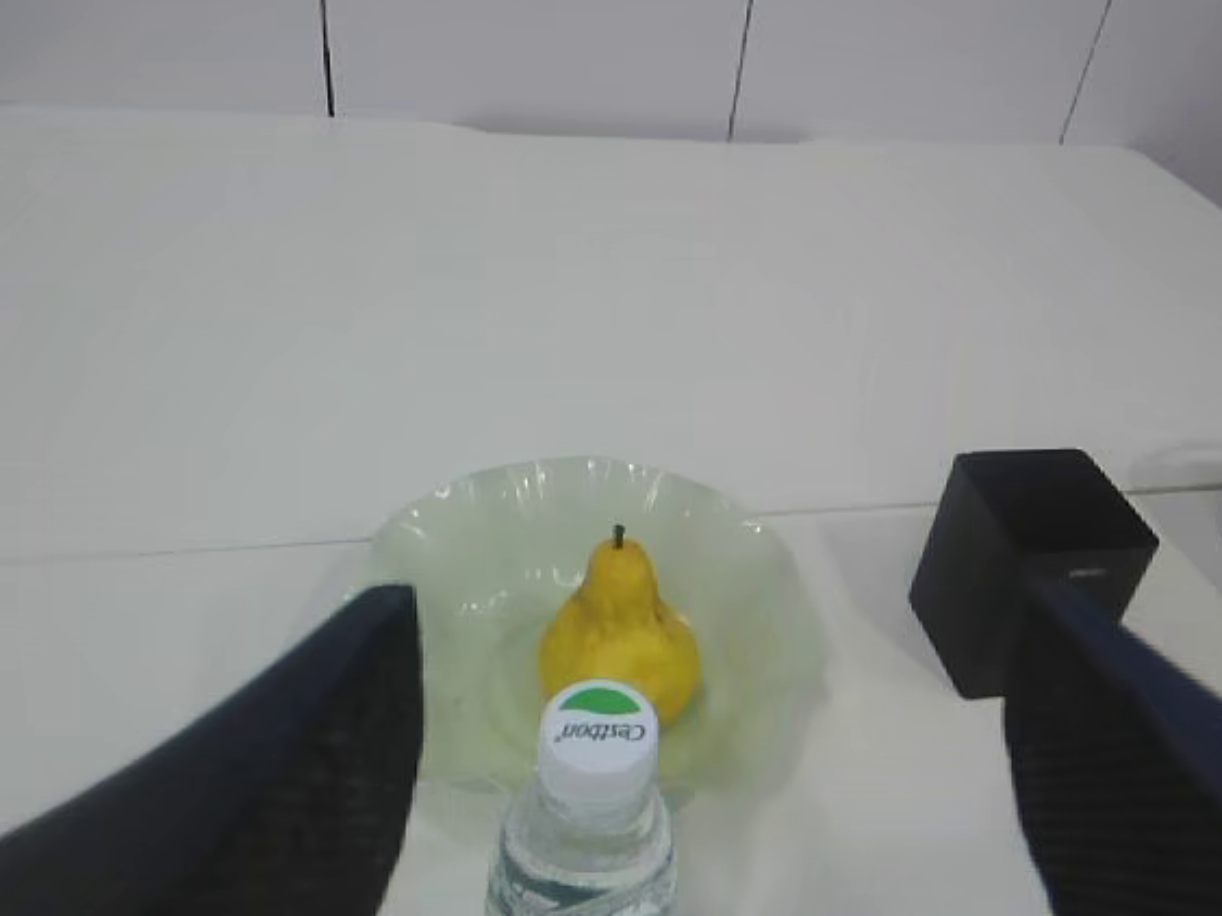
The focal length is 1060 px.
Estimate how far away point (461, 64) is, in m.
1.040
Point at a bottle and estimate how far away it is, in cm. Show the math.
Position in the image: (587, 851)
Opposite edges: (511, 806), (665, 806)
Size in pixels = 665 - 511 = 154 px
True size ≈ 4.3 cm
Depth = focal length · true size / size in pixels = 1060 · 4.3 / 154 = 29.6 cm
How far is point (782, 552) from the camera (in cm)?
53.6
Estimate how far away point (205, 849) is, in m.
0.070
